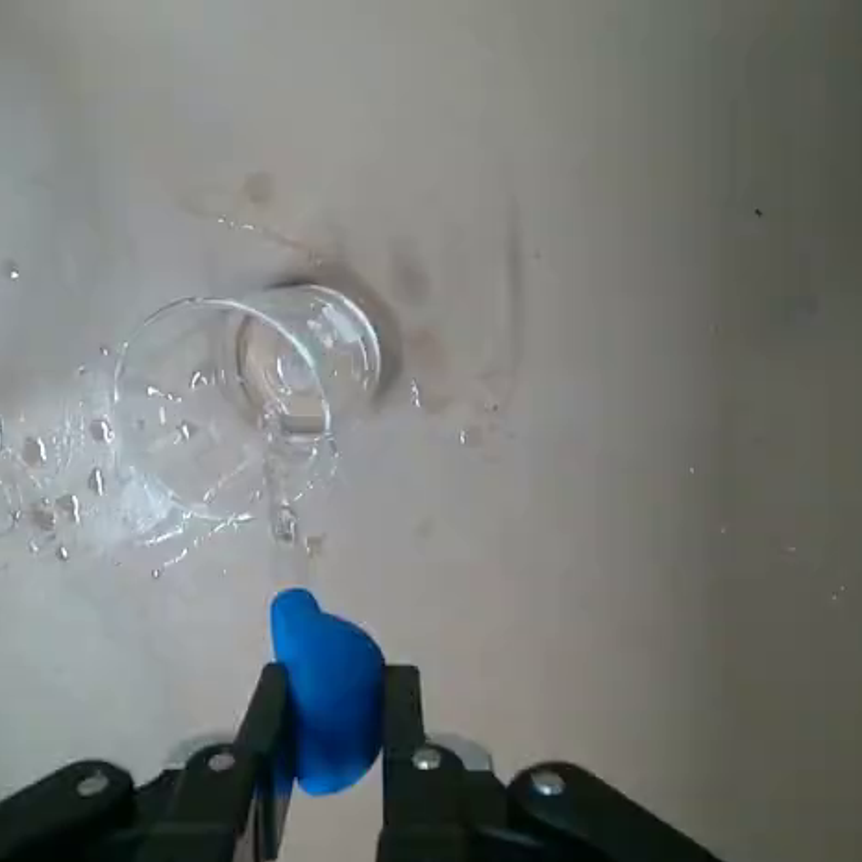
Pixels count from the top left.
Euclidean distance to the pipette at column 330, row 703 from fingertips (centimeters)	2.0
